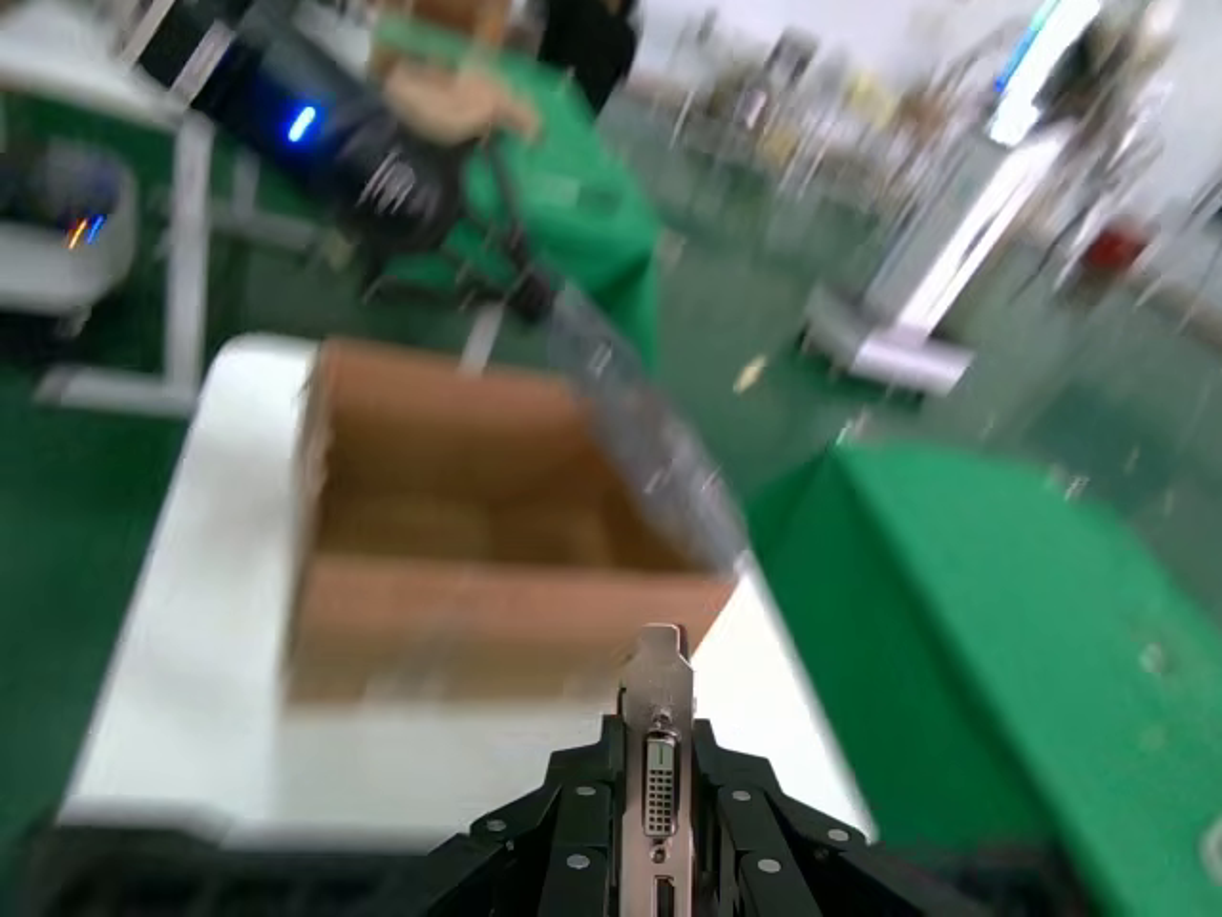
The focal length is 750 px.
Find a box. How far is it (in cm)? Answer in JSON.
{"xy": [478, 600], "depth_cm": 50.1}
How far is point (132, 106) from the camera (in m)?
1.150
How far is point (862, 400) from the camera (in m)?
3.111
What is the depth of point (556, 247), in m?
1.474
